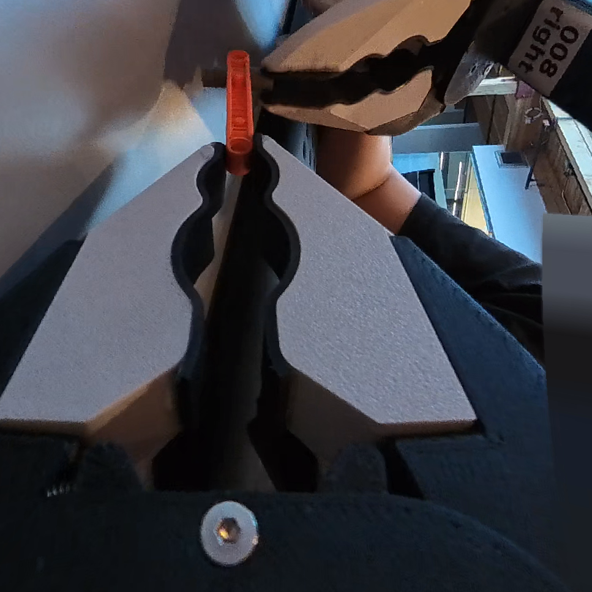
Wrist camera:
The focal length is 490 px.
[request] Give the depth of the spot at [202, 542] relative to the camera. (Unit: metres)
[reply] It's roughly 0.056 m from the lens.
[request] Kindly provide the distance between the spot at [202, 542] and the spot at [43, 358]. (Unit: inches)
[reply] 1.4 in or so.
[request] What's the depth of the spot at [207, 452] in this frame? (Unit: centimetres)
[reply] Somewhere near 17.0 cm.
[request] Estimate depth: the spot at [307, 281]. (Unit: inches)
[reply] The camera is 3.5 in from the spot at [307, 281].
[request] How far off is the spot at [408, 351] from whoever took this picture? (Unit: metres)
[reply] I'd say 0.079 m.
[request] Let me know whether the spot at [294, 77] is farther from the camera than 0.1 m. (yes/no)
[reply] Yes
